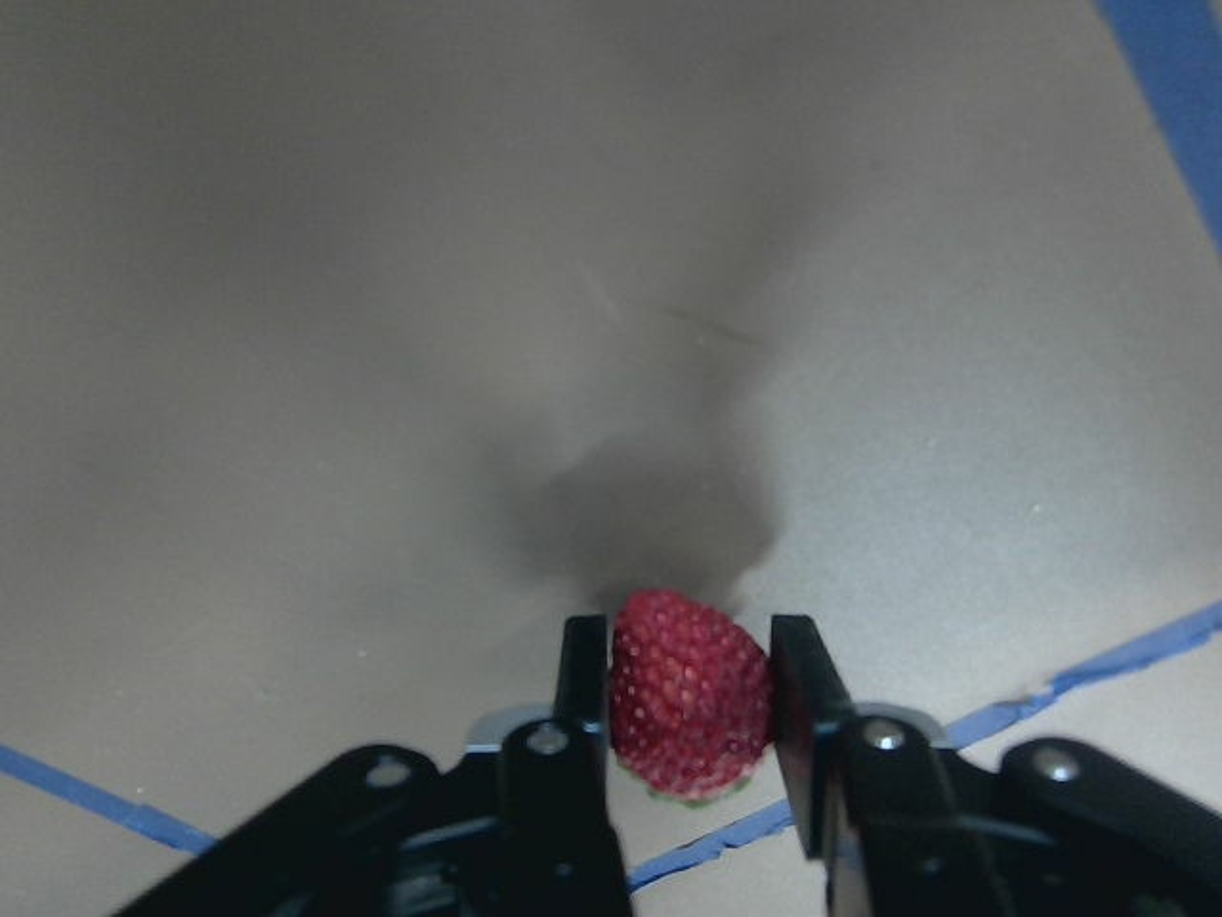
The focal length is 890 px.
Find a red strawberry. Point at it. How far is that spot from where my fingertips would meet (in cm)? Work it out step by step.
Where the fingertips would meet: pixel (690, 672), depth: about 15.9 cm
Red strawberry: pixel (690, 673), depth: about 14.0 cm
Ahead = object depth - fingertip depth = 14.0 - 15.9 = -1.9 cm
Right of the fingertips: about -0.1 cm
Down from the fingertips: about -0.5 cm
Straight-line distance = sqrt(ahead^2 + right^2 + down^2) = sqrt((-1.9)^2 + (-0.1)^2 + (-0.5)^2) = 2.0 cm
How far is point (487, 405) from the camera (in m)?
0.136
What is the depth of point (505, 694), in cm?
17.9
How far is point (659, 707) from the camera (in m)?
0.139
